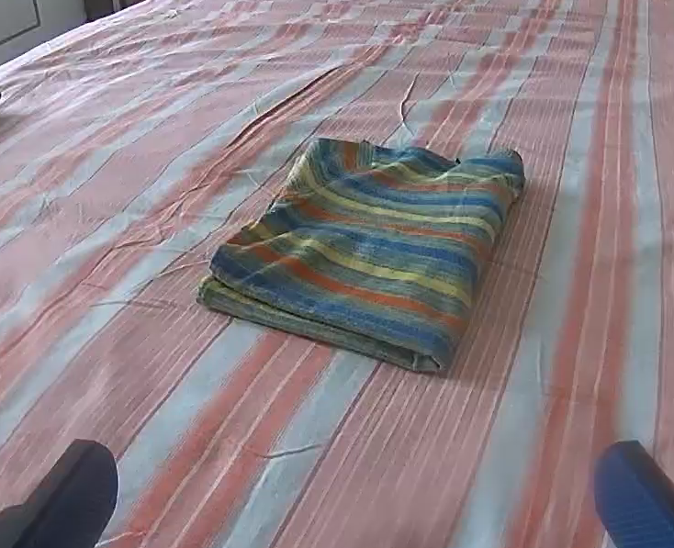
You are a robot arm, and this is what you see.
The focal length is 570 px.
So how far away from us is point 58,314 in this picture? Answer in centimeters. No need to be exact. 42 centimeters.
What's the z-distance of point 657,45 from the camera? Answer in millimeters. 977 millimeters.
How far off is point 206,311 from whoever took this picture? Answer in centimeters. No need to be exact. 42 centimeters.
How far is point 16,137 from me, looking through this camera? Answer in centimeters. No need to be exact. 69 centimeters.
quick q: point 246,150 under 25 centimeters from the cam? No.
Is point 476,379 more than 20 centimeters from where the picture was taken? Yes.
